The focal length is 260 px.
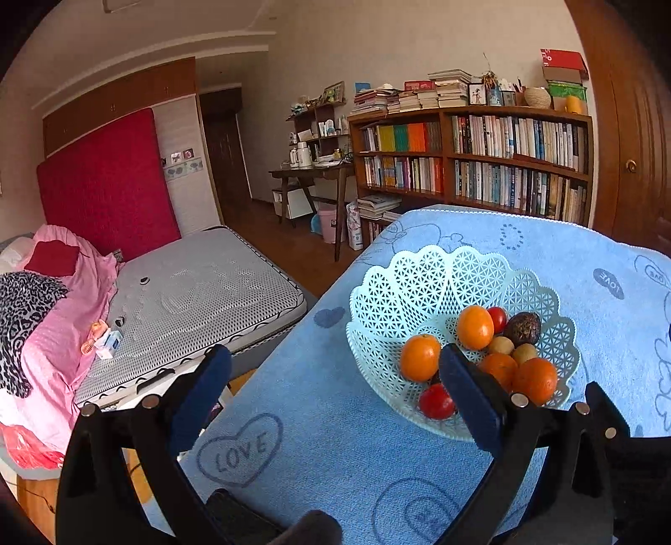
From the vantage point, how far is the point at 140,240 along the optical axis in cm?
240.6

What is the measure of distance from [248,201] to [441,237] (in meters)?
5.007

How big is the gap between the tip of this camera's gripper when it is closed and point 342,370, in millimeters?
110

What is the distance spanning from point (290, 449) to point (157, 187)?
3.251m

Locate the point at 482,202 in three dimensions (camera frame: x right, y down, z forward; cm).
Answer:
(80.7, -39.0, 119.0)

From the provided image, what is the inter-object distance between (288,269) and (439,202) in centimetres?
127.2

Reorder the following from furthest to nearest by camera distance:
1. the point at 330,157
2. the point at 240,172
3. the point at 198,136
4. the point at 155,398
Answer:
the point at 240,172
the point at 198,136
the point at 330,157
the point at 155,398

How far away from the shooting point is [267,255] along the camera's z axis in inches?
94.98

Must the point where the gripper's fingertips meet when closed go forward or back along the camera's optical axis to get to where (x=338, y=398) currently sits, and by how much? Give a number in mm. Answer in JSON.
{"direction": "forward", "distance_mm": 72}

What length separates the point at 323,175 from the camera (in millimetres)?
1884

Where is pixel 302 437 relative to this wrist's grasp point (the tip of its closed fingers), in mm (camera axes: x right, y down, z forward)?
(-23, 91, 41)

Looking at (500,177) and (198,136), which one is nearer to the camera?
(500,177)

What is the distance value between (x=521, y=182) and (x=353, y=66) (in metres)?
1.668

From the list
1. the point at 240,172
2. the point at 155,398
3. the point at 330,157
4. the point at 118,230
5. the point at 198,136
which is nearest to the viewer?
the point at 155,398

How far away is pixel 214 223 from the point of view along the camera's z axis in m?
3.189

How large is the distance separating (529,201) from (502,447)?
1.372m

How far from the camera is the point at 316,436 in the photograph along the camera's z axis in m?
0.172

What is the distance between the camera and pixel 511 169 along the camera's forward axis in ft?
3.244

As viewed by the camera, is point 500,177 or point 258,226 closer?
point 500,177

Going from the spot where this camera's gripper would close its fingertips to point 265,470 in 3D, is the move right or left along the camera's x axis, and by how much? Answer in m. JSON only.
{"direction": "left", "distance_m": 0.049}

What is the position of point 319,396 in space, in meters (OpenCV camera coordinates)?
(-0.012, 0.105, 0.205)

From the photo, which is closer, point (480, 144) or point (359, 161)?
point (480, 144)

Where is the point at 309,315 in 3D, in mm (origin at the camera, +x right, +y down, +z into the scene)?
(-27, 47, 297)

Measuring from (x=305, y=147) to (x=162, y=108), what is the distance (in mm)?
2058

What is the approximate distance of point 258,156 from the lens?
160.87 inches

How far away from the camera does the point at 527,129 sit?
810 mm

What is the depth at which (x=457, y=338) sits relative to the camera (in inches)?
9.11
